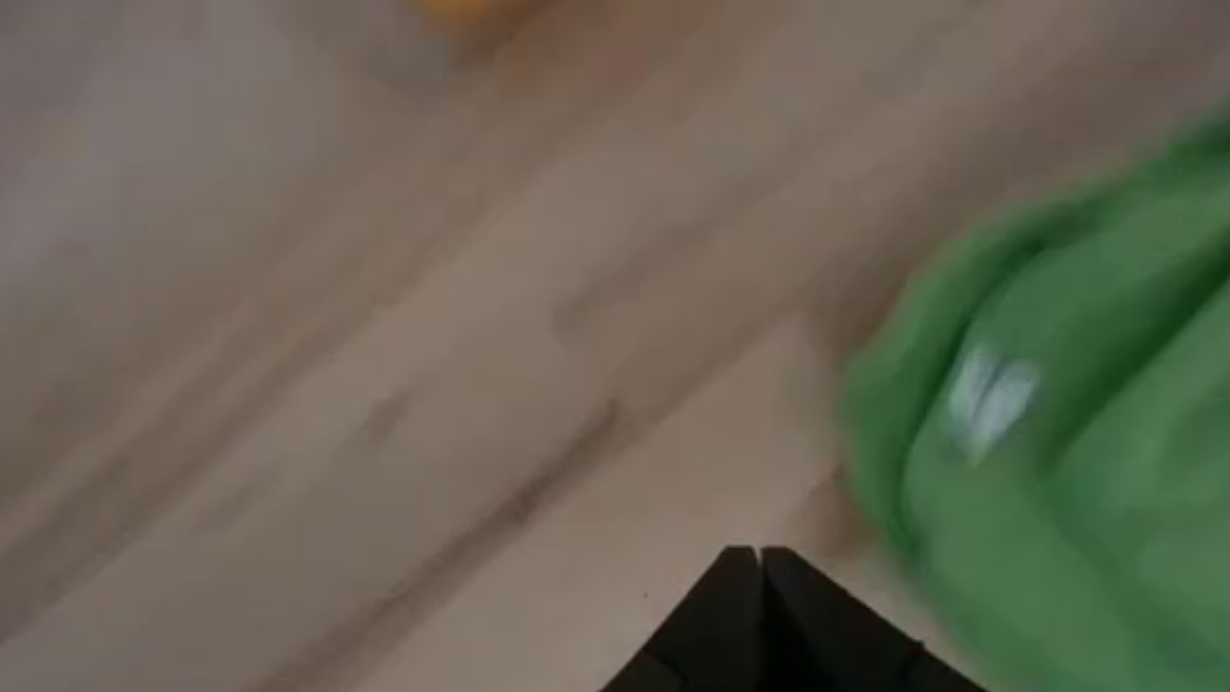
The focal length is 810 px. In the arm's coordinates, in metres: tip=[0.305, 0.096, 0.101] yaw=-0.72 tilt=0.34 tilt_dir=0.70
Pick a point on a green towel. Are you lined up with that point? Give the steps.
Green towel: at (1166, 397)
Going straight down, the gripper lands at: (710, 522)
Error right in the picture: about 0.124 m
Error up in the picture: about 0.034 m
Picture right, in the arm's axes = (cos(yaw), sin(yaw)) = (cos(-0.72), sin(-0.72)) = (0.752, -0.659)
Picture up, in the arm's axes = (-sin(yaw), cos(yaw)) = (0.659, 0.752)
Move = error right * picture right + error up * picture up = 0.124 * (0.752, -0.659) + 0.034 * (0.659, 0.752) = (0.116, -0.056) m
New position = tip + move = (0.305, 0.096) + (0.116, -0.056) = (0.421, 0.040) m
Length of the move = sqrt(0.116^2 + (-0.056)^2) = 0.129 m
Lined up (within 0.02 m)? 0.129 >= 0.02, so no
